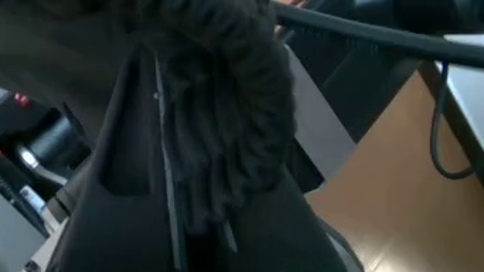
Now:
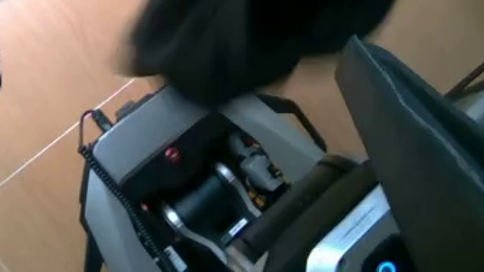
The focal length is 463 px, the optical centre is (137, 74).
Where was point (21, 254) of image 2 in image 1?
out of view
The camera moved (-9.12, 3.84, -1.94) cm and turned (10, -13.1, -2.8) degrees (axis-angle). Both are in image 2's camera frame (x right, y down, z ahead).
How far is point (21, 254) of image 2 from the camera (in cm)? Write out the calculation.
In image 1: out of view, so can't triangulate
Estimated depth ≈ 109.4 cm
